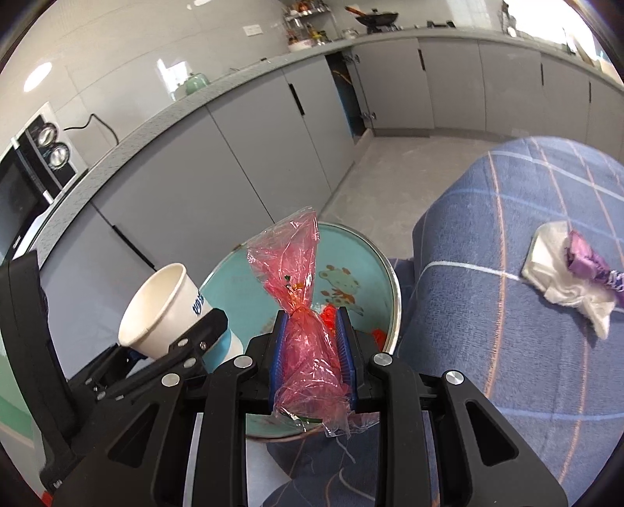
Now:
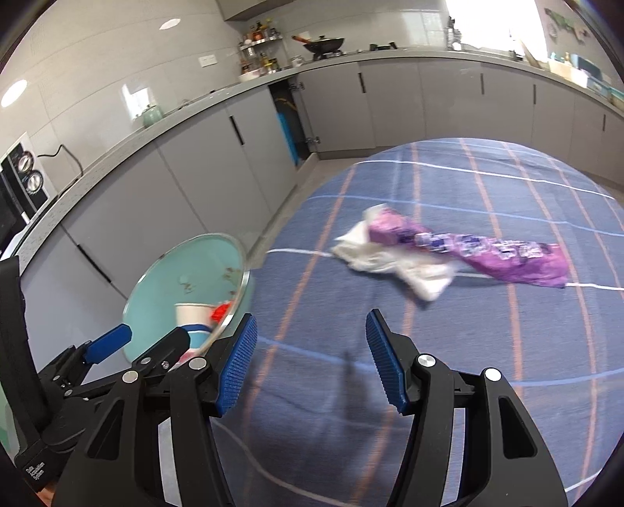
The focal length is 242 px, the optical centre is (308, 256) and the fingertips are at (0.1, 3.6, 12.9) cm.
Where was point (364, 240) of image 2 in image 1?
[555, 266]
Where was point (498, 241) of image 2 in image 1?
out of view
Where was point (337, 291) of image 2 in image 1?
[536, 328]
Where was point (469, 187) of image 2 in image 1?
[593, 203]
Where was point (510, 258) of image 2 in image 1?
out of view
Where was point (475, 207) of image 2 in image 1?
[605, 229]
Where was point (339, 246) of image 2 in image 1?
[531, 269]
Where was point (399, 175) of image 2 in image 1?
[540, 178]
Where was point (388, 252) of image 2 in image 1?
[582, 285]
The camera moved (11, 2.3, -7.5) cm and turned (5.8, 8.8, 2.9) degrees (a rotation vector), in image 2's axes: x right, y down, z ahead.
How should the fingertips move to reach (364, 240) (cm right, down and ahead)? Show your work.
In image 1: (555, 266)
Lens distortion: too large to triangulate
Depth ≈ 20.1 cm
Right of the camera = (x − centre x) × depth / focal length = (364 − 308) × 20.1 / 242 = 4.7 cm
Down from the camera = (y − centre y) × depth / focal length = (240 − 256) × 20.1 / 242 = -1.3 cm
From the fingertips = (right, down, depth) − fingertips = (4.7, -1.3, 20.1) − (0.1, 3.6, 12.9) = (4.6, -4.9, 7.2) cm
Between the fingers? no
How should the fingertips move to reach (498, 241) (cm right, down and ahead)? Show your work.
In image 1: out of view, so can't triangulate
Depth ≈ 14.5 cm
Right of the camera ≈ 14.8 cm
Down from the camera ≈ -1.1 cm
From the fingertips = (right, down, depth) − fingertips = (14.8, -1.1, 14.5) − (0.1, 3.6, 12.9) = (14.7, -4.7, 1.6) cm
Between the fingers? no
